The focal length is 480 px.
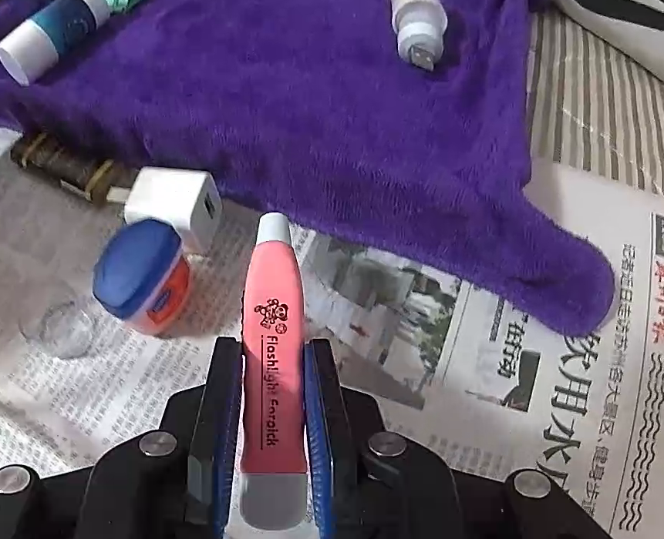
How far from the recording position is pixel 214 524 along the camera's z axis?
6.6 cm

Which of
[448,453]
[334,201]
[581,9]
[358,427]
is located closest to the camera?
[358,427]

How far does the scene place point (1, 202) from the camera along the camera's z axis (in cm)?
20.1

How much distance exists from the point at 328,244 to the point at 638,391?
0.135 metres

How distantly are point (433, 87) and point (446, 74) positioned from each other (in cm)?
1.4

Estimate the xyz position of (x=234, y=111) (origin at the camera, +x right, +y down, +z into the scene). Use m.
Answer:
(-0.046, -0.076, 0.214)

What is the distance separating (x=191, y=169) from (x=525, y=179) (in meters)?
0.128

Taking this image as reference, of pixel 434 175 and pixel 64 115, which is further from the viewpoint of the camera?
pixel 64 115

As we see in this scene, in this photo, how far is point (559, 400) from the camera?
0.150 metres

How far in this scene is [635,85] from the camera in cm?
23.0

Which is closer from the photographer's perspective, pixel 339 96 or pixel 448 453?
pixel 448 453

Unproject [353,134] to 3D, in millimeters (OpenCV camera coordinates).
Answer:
(10, -59, 204)

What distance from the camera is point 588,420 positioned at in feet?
0.475

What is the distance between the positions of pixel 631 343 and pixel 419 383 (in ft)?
0.282

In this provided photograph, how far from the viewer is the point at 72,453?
139 millimetres

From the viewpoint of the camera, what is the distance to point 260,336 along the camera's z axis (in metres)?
0.118

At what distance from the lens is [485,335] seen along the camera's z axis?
0.538 feet

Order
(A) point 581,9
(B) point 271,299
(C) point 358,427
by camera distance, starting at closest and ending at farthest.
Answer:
(C) point 358,427
(B) point 271,299
(A) point 581,9

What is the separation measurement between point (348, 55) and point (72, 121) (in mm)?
144

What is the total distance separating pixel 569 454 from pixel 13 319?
222 mm

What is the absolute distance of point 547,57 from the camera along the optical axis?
24.1 centimetres

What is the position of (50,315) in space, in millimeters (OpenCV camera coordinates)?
(-115, 21, 170)

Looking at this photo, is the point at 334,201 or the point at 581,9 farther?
the point at 581,9
